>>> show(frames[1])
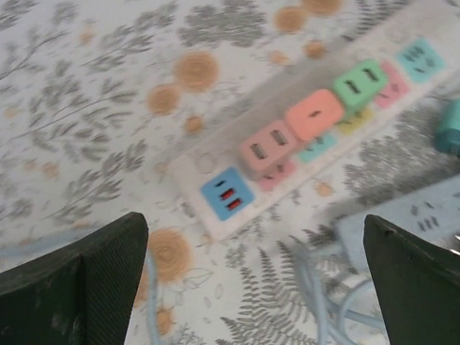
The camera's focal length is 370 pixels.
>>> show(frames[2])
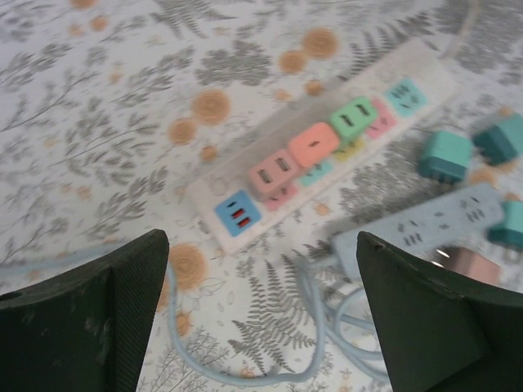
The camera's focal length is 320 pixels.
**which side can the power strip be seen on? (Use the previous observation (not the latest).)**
Right.

